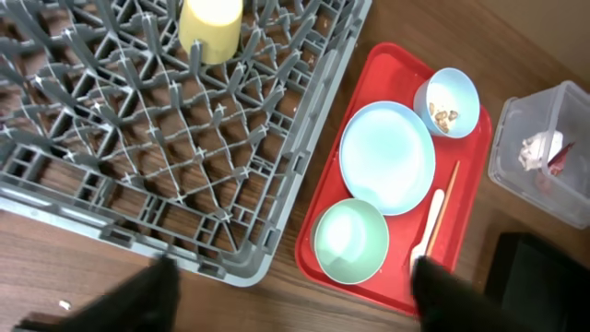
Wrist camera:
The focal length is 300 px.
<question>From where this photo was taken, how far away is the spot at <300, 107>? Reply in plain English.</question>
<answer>Seen from the camera, the spot at <300, 107> lies at a depth of 17.2 in.</answer>
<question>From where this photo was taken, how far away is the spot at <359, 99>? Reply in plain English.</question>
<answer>Seen from the camera, the spot at <359, 99> lies at a depth of 19.4 in.</answer>
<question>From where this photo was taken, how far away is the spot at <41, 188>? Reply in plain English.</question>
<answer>Seen from the camera, the spot at <41, 188> lies at a depth of 13.2 in.</answer>
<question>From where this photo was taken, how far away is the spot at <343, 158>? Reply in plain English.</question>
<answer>Seen from the camera, the spot at <343, 158> lies at a depth of 18.6 in.</answer>
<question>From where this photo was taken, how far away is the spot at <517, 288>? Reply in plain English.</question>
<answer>Seen from the camera, the spot at <517, 288> lies at a depth of 23.2 in.</answer>
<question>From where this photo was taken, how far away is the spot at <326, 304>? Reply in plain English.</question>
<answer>Seen from the camera, the spot at <326, 304> lies at a depth of 17.8 in.</answer>
